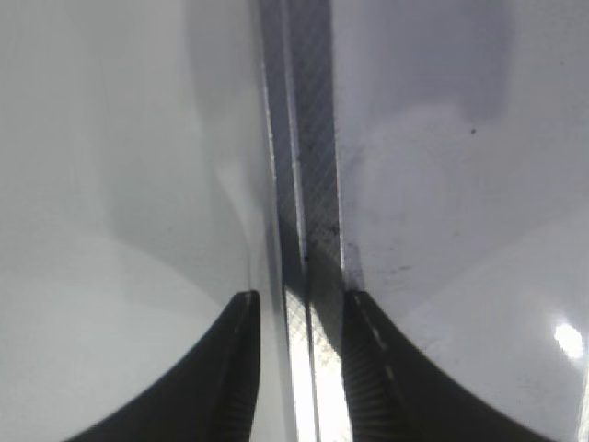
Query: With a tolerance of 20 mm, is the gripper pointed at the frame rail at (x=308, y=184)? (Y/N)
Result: N
